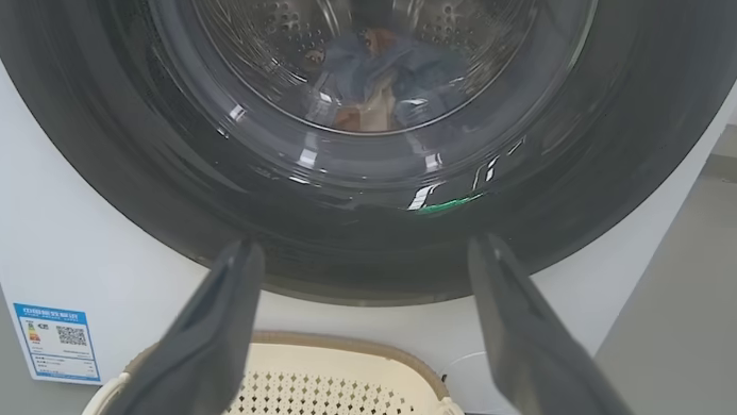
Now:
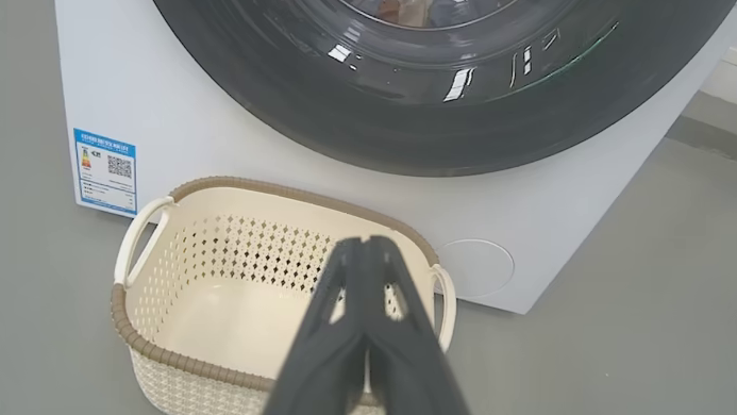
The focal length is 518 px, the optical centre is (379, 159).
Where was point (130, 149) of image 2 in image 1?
[79, 316]
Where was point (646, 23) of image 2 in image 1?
[634, 108]
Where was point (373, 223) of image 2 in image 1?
[366, 356]
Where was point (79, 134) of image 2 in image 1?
[20, 308]
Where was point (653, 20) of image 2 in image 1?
[642, 104]
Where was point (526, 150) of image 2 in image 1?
[525, 263]
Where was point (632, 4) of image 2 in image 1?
[614, 90]
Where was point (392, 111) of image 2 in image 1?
[365, 240]
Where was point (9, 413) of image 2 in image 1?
out of view
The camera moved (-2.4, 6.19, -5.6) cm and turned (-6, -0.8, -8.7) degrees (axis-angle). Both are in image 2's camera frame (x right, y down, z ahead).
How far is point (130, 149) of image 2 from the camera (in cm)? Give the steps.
Same point in image 1: (79, 316)
Lens distortion: small
Corrected for the turn = (79, 316) rotated by (6, 0.8, 8.7) degrees = (79, 213)
Parallax in y = 213 - 149 = 64 px
Pixels from centre = 213 - 159 = 54 px
Depth = (focal length * move down - pixels from centre * move ahead) / parallax = (518 * 6.19 - 54 * (-5.6)) / 64 = (3206.42 - (-302.4)) / 64 = 3508.82 / 64 = 54.8 cm
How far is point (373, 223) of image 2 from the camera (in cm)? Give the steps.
Same point in image 1: (366, 356)
Lens distortion: small
Corrected for the turn = (366, 356) rotated by (6, 0.8, 8.7) degrees = (349, 293)
Parallax in y = 293 - 223 = 70 px
Pixels from centre = 293 - 159 = 134 px
Depth = (focal length * move down - pixels from centre * move ahead) / parallax = (518 * 6.19 - 134 * (-5.6)) / 70 = (3206.42 - (-750.4)) / 70 = 3956.82 / 70 = 56.5 cm
